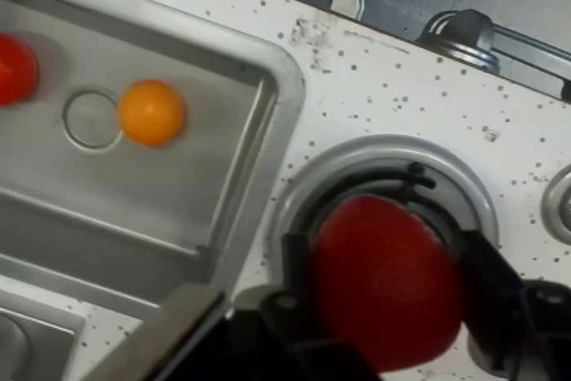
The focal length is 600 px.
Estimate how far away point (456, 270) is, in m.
0.164
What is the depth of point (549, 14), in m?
0.910
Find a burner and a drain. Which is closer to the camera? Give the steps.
Burner: at (361, 178), depth ≈ 34.9 cm
Drain: at (93, 121), depth ≈ 40.0 cm
Compare the depths: 34.9 < 40.0
Closer to the camera: burner
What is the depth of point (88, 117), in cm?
39.9
